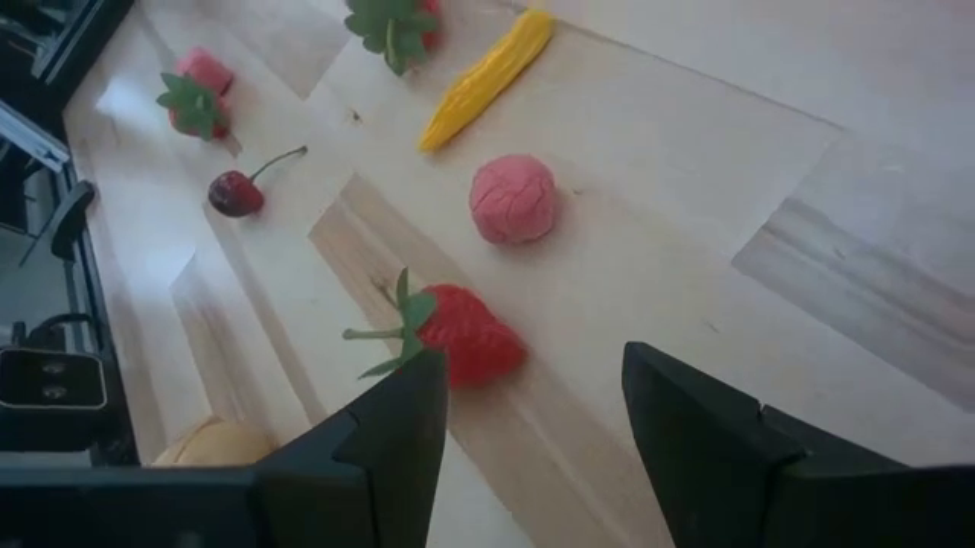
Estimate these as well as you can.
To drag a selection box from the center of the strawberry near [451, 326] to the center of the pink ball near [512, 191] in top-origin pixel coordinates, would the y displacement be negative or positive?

negative

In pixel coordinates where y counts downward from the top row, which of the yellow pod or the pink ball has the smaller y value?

the yellow pod

